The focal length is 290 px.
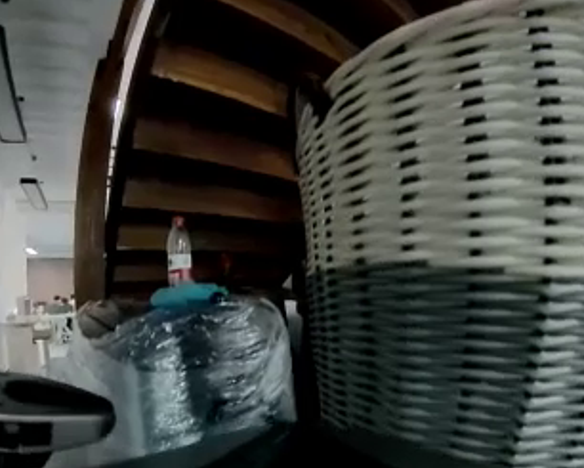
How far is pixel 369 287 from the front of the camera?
193 mm

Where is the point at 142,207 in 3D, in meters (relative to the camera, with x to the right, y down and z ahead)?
(-0.644, -0.130, 1.187)

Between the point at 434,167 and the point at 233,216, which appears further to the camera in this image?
the point at 233,216

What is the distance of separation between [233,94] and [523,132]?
1.06 meters

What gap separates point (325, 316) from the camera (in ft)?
0.81

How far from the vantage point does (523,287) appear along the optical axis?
4.86 inches

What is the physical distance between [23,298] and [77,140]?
11.292ft

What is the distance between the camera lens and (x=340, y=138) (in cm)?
20.6

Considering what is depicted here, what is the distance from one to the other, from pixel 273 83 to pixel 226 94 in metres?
0.23

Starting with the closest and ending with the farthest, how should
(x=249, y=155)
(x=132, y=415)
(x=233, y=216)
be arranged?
(x=132, y=415), (x=249, y=155), (x=233, y=216)

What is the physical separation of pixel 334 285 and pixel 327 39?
3.663ft

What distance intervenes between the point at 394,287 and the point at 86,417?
0.24 metres

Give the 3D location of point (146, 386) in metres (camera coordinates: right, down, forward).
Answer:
(-0.309, 0.308, 0.510)

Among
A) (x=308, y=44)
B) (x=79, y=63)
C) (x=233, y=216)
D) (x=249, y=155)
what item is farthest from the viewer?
(x=79, y=63)

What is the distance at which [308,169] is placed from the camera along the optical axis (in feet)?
0.88

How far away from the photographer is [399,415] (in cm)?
16.8

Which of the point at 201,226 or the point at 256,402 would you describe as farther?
the point at 201,226

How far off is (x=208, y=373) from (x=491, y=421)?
0.57 m

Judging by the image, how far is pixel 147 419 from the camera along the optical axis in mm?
502

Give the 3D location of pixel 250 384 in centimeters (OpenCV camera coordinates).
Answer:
(-10.0, 35.6, 62.4)

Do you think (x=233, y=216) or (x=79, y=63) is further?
(x=79, y=63)

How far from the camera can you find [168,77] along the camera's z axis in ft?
2.87

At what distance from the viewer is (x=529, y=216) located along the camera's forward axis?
0.400 feet
